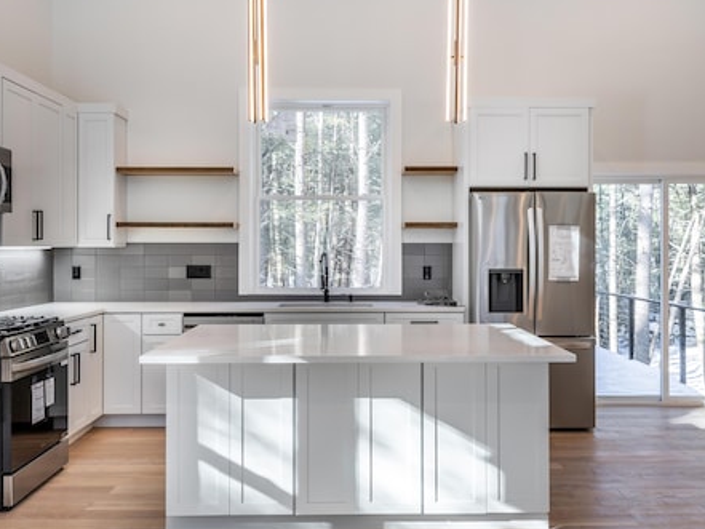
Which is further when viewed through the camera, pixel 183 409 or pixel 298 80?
pixel 298 80

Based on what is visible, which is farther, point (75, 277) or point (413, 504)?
point (75, 277)

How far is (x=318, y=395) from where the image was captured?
10.0ft

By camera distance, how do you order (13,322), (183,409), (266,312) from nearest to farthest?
(183,409)
(13,322)
(266,312)

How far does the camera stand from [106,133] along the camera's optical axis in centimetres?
504

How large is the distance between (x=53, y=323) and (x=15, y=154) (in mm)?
1070

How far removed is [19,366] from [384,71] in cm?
342

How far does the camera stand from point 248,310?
16.0 ft

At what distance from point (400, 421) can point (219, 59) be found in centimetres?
352

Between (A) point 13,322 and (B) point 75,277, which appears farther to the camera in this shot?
(B) point 75,277

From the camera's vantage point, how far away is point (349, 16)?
534 cm

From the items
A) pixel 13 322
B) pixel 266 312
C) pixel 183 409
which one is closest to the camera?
pixel 183 409

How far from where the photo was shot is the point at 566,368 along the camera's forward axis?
4.87m

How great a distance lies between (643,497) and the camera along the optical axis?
3.52 meters

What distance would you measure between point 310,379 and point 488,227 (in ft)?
7.50

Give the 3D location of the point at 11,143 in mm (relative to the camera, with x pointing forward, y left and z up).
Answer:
(4019, 2033, 727)

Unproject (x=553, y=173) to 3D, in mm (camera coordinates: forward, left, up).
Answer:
(4908, -1486, 673)

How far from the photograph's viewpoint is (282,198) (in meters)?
5.43

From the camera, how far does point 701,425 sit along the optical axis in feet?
16.1

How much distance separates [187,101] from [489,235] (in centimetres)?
262

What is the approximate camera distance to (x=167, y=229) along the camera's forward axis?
5432 mm

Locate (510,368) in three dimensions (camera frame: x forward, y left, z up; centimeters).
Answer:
(306, -72, -47)

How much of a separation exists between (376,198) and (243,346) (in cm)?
263
